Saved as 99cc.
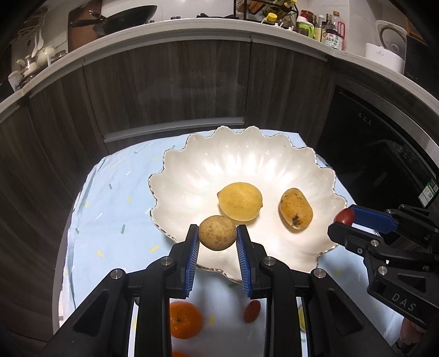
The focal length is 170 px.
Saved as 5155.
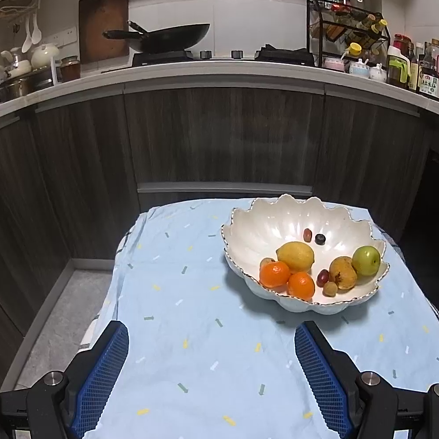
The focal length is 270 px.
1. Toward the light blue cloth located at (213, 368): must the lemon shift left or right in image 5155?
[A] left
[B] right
[A] left
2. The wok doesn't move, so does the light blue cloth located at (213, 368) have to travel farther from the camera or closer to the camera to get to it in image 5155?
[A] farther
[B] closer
[A] farther
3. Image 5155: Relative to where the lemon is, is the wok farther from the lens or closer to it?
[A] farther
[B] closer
[A] farther
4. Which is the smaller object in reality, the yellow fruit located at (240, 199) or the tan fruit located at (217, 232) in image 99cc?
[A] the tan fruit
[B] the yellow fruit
[A] the tan fruit
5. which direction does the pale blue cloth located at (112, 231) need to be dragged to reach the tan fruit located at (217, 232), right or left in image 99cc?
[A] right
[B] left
[A] right
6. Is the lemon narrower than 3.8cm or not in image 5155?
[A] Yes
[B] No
[B] No
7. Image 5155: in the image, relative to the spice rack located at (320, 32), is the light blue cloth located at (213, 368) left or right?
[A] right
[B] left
[B] left
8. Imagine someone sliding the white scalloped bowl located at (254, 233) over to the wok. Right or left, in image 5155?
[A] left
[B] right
[A] left
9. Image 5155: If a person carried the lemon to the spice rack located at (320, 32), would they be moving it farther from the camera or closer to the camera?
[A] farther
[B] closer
[A] farther
